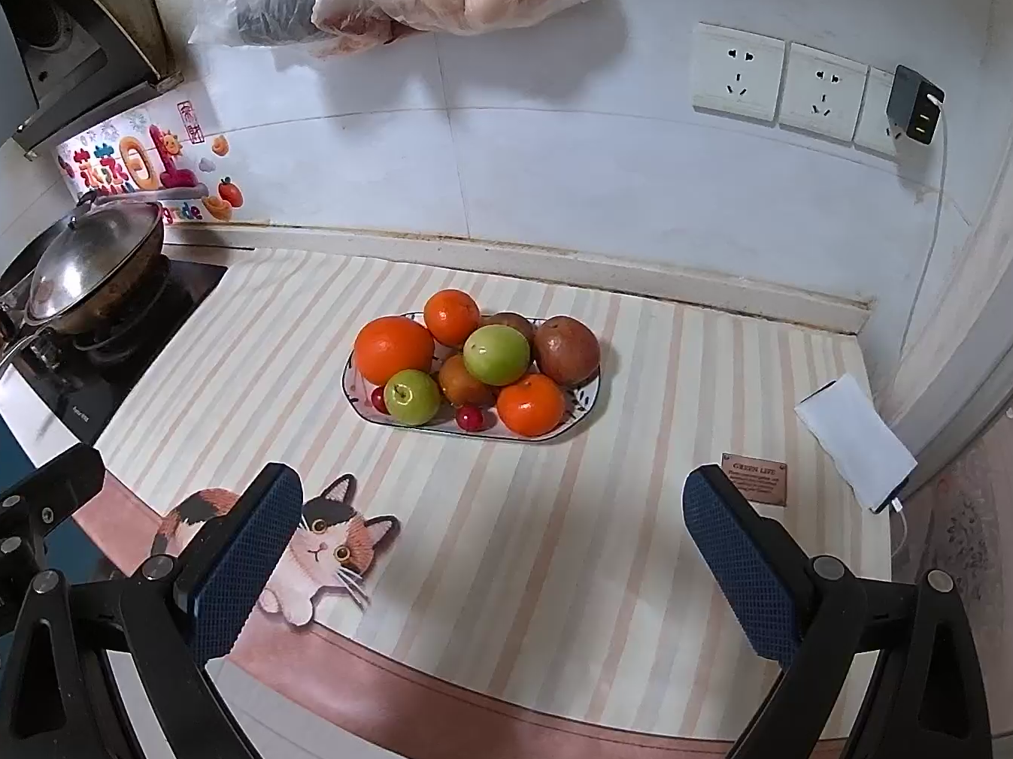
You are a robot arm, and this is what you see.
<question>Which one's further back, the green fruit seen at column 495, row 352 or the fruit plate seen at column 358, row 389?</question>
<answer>the fruit plate</answer>
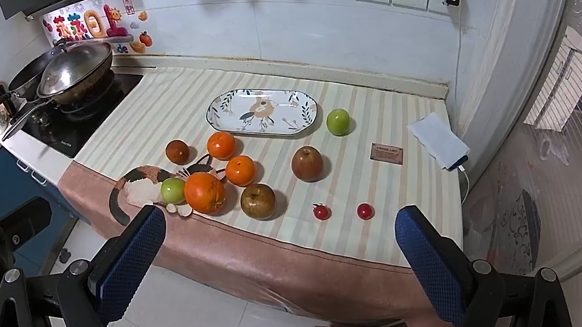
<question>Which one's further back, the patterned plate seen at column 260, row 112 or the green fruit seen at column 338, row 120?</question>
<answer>the patterned plate</answer>
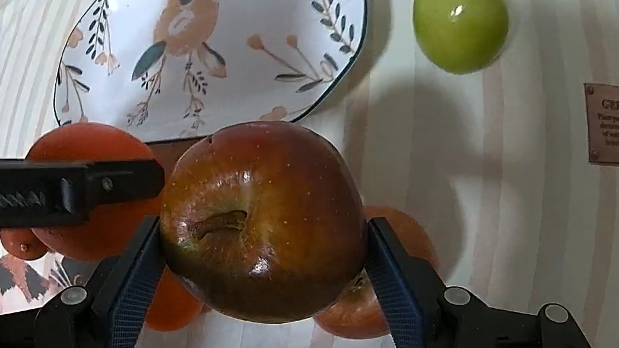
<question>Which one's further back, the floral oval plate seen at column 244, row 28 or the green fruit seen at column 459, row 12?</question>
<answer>the floral oval plate</answer>
